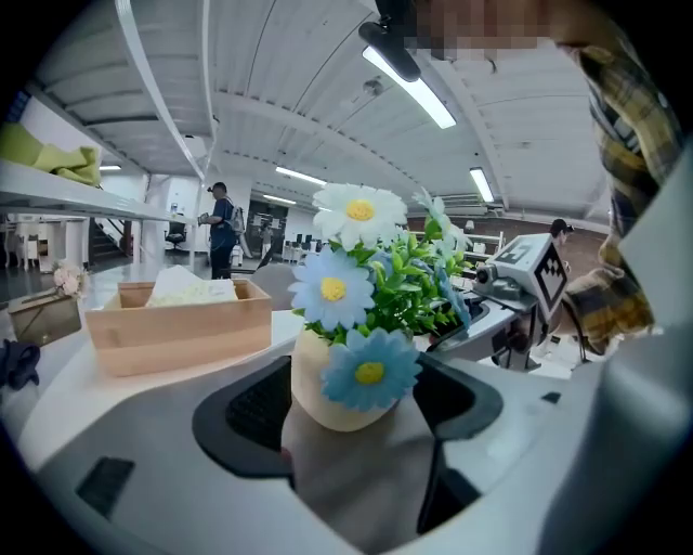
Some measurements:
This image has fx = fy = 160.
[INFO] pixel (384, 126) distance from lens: 1.94 m
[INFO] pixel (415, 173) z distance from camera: 3.05 m
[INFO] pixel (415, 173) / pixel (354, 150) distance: 1.41 m
